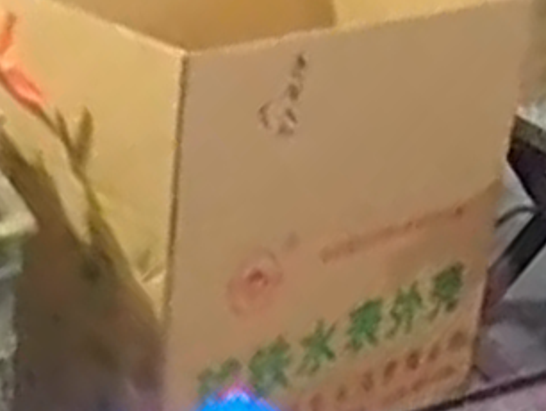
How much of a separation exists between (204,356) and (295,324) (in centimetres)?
9.9

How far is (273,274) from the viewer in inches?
40.61

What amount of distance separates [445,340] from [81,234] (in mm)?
385

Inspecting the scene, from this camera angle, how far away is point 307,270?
41.60 inches

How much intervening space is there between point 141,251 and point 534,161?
0.458 metres

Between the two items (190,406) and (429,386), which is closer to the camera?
(190,406)

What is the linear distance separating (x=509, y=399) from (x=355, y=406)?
167 mm

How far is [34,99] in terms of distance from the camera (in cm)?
100.9

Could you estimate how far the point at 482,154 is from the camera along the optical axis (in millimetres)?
1202

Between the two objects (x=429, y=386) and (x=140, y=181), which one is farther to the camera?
(x=429, y=386)

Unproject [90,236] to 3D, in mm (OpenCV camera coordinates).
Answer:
(-135, 23, 1005)

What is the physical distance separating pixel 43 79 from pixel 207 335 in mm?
222

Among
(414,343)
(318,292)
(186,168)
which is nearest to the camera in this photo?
(186,168)

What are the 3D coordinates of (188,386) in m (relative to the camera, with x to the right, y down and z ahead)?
(-0.062, 0.133, 1.005)

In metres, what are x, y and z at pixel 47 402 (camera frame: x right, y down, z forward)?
(-0.185, 0.161, 1.124)

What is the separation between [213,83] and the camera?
91.9cm

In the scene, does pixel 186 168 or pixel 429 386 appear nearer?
pixel 186 168

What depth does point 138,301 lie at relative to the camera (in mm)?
990

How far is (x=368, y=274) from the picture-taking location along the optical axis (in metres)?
1.117

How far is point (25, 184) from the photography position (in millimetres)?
1067

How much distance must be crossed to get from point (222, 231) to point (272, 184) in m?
0.051

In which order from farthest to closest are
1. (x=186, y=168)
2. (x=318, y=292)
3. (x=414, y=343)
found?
(x=414, y=343)
(x=318, y=292)
(x=186, y=168)

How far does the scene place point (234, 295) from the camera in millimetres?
1013
